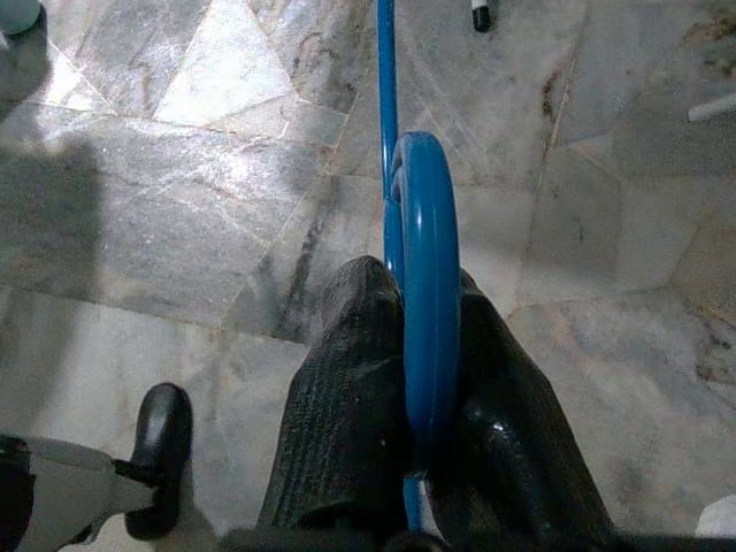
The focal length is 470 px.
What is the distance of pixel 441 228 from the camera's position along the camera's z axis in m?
0.061

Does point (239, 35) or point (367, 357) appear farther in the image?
point (239, 35)

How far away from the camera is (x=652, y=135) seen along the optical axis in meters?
0.708

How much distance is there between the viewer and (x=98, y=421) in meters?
0.648

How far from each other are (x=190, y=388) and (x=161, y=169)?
0.343 m

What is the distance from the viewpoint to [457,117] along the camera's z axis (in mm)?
728

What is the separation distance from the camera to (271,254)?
69.0 cm

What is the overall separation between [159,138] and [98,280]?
9.53 inches

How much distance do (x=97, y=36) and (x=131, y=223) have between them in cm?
36.4

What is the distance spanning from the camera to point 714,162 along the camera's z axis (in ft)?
2.276

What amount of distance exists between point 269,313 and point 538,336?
1.248 ft

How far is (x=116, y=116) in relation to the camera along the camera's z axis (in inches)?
30.15

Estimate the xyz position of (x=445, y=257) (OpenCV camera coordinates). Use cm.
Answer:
(1.0, -0.2, 6.0)

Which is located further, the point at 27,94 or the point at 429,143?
the point at 27,94

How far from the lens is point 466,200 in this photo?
0.696 meters

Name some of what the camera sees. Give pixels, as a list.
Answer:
- blue hanger [422, 242]

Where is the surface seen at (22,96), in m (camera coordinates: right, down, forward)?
(-0.584, -0.296, 0.790)
